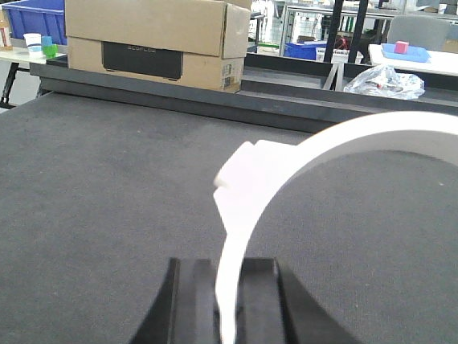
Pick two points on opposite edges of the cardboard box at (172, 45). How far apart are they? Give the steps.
Real size ~ 50.5 cm
Endpoints: (68, 45), (247, 45)
Apparent size = 247 - 68 = 179 px
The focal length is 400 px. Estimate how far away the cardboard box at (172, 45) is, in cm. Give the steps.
Distance from the camera = focal length * real size / apparent size = 400 * 50.5 / 179 = 112.8 cm
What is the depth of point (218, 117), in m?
1.080
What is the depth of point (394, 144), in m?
0.142
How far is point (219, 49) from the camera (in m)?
1.023
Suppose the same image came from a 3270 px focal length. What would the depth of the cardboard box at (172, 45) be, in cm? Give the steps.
Distance from the camera = focal length * real size / apparent size = 3270 * 50.5 / 179 = 922.5 cm
